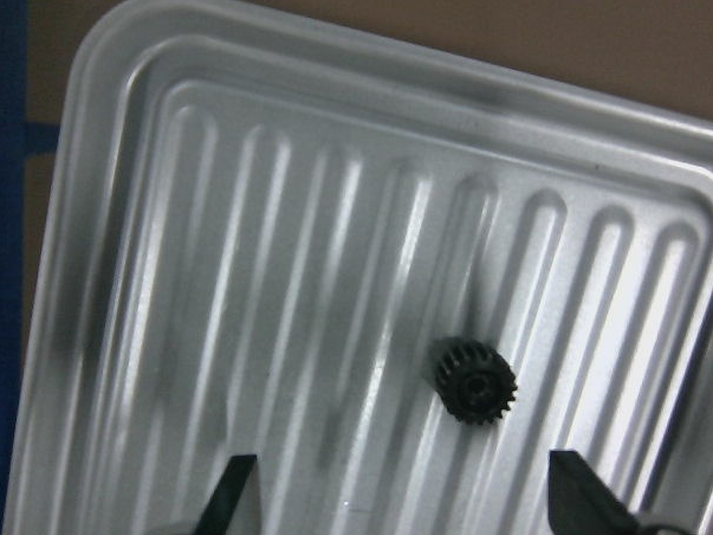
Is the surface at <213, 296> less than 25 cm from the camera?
Yes
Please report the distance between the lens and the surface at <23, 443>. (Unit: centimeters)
Around 15.6 cm
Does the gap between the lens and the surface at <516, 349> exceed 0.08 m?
Yes
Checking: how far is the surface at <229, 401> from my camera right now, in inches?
Around 6.5 in
